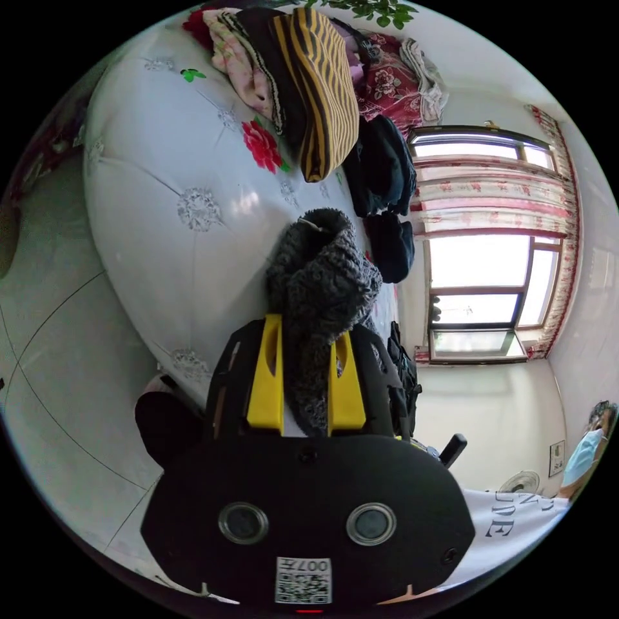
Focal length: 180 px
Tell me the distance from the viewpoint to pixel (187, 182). 11.0 cm.
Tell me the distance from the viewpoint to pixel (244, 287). 17.3 cm.
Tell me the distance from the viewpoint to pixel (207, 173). 12.3 cm.
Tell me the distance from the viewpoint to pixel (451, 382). 243.3 cm.
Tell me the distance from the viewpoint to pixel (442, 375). 262.7 cm.
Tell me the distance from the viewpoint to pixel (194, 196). 11.8 cm.
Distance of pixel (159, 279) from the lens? 11.3 cm.
